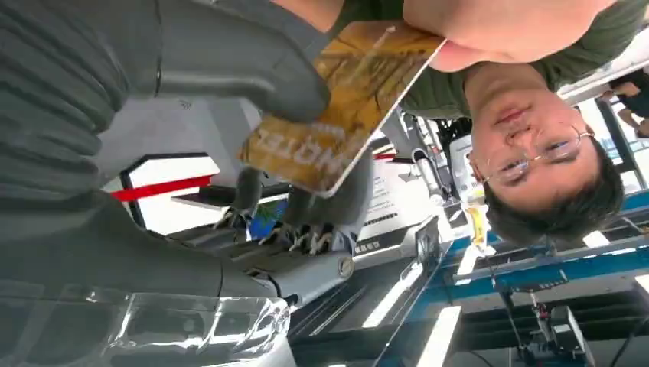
The depth gap between the point at (221, 139) and the farther point at (470, 295) is 2.21 m.
The point at (308, 327) appears at a camera distance of 4.63 m.
Along the camera's viewing axis, the point at (216, 204) is 1.15 m out.
Between the point at (454, 164) and the point at (135, 144), the one that lies farther from the camera is the point at (135, 144).
Taking depth into account, the point at (135, 144) and the point at (221, 139) are 2.02 m apart.
The real-world distance between the point at (308, 327) and the point at (559, 330) is approximately 3.57 m.
